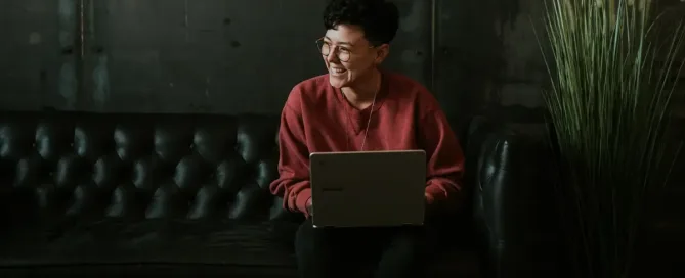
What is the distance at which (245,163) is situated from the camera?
2.46 m

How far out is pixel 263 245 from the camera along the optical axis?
2.06 m

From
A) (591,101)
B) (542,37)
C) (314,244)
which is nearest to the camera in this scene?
(314,244)

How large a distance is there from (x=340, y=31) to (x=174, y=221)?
869mm

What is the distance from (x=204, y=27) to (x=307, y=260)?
132 centimetres

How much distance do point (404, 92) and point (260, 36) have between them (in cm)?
89

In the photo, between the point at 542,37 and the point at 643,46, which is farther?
the point at 542,37

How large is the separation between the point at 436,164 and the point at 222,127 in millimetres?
824

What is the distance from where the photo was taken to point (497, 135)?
6.50ft

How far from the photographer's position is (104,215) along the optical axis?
2.43 metres

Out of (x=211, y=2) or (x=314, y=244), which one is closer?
(x=314, y=244)

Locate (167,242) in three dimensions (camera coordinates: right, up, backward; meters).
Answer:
(-0.51, -0.30, -2.05)

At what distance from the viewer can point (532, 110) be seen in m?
2.80

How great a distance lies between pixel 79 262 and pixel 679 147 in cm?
203

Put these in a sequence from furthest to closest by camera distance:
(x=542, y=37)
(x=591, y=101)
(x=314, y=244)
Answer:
(x=542, y=37)
(x=591, y=101)
(x=314, y=244)

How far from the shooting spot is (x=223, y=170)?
245cm

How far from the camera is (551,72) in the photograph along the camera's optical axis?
2787mm

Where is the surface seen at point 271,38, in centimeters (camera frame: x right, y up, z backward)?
(-28, 40, -280)

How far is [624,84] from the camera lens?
7.09 ft

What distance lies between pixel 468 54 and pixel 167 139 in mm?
1202

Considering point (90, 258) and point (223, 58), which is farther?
point (223, 58)

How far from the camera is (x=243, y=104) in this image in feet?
9.30

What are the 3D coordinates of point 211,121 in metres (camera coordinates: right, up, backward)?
(-0.46, 0.06, -2.49)
